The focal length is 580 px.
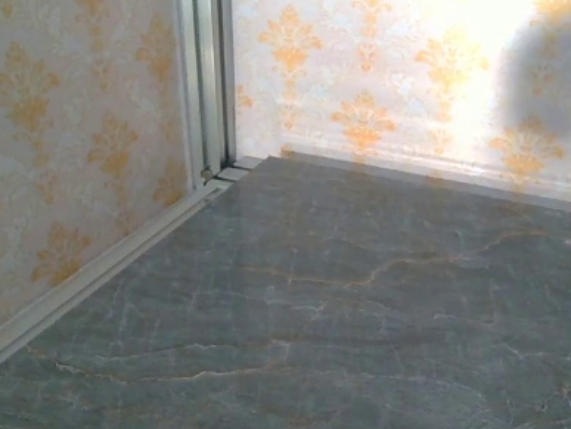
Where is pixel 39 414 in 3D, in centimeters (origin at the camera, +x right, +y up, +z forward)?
(-10.9, -9.0, 26.4)

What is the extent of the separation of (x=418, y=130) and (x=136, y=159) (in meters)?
0.240

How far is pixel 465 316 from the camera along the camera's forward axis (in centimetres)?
32.4

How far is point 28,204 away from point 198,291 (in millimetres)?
138

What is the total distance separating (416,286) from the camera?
0.352 m

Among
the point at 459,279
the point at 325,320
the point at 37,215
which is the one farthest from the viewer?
the point at 37,215

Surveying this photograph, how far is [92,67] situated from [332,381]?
0.290 m

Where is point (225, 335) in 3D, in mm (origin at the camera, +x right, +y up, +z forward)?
(-32, -65, 312)

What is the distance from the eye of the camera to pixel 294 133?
0.558m

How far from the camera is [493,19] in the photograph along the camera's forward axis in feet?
1.458

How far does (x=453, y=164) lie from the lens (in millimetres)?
503

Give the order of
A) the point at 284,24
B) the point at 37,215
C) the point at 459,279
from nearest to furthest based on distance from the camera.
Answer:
the point at 459,279
the point at 37,215
the point at 284,24

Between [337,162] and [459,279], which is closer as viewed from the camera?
[459,279]

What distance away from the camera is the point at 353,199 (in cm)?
46.4

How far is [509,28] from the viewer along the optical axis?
1.450 ft

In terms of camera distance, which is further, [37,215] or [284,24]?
[284,24]

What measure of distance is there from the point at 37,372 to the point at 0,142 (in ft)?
0.513

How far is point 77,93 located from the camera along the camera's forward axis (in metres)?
0.425

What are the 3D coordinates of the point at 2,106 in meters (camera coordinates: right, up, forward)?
(-0.169, 0.064, 0.371)

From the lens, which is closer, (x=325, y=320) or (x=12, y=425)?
(x=12, y=425)

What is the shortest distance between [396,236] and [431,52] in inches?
6.59

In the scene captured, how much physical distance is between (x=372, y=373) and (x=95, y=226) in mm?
272

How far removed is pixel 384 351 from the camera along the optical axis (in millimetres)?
298
